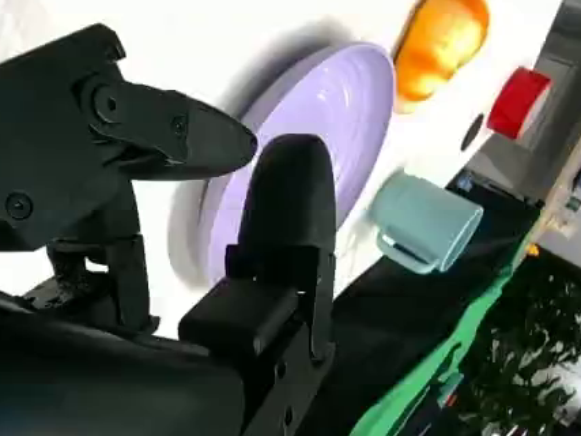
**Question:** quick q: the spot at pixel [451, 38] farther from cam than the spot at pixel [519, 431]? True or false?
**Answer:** false

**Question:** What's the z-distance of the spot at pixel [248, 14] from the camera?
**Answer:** approximately 26.2 cm

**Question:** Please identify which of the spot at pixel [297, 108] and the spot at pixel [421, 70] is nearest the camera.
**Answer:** the spot at pixel [297, 108]

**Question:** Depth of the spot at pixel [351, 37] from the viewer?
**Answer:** approximately 35.7 cm

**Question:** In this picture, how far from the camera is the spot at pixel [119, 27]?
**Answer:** approximately 20.5 cm

